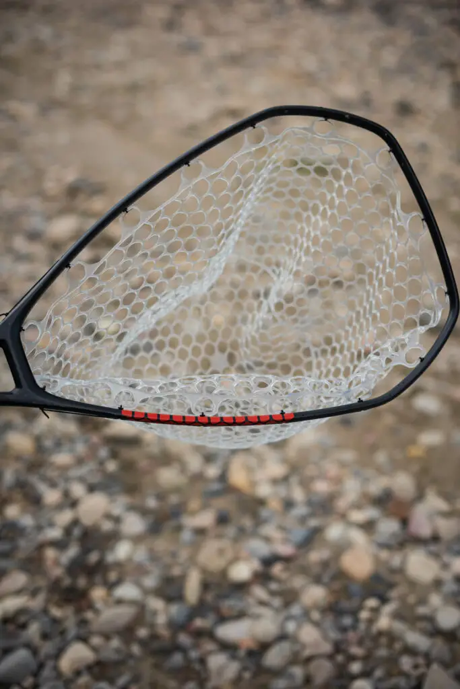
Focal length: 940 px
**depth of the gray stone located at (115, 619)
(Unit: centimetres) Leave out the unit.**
108.4

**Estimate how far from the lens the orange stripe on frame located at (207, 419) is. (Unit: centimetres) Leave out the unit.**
83.5

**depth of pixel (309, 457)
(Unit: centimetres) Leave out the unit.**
123.7

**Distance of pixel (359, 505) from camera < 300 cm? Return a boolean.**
True

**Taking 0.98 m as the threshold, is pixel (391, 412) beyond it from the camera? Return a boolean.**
True

